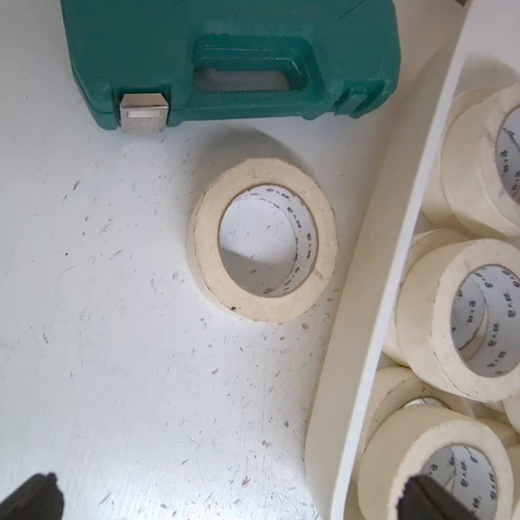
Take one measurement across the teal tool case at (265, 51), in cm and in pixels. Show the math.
Physical span ≈ 23.7 cm
Endpoints: (69, 51), (399, 51)
Span in the image = 399 - 69 = 330 px
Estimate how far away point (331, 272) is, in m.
0.279
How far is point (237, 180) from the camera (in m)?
0.259
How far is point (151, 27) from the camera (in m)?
0.226
